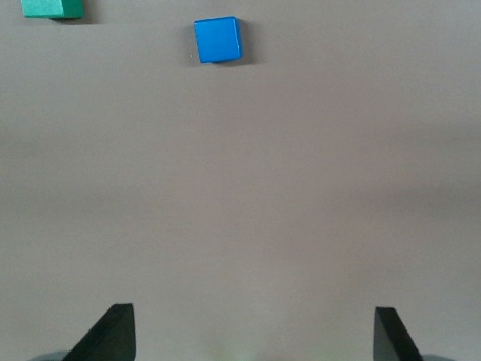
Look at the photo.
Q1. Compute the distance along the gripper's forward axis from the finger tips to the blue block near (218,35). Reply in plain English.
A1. In the pointing direction, the distance still to close between the jaws and the blue block near (218,35) is 12.3 inches.

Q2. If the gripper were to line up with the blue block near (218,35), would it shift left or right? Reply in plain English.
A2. With respect to the fingers, the blue block near (218,35) is located on the left.

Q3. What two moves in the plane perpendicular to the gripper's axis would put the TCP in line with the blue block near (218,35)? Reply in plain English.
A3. In gripper coordinates, pointing the fingers straight at the blue block near (218,35) calls for a shift of 2.4 inches left and 6.8 inches up.

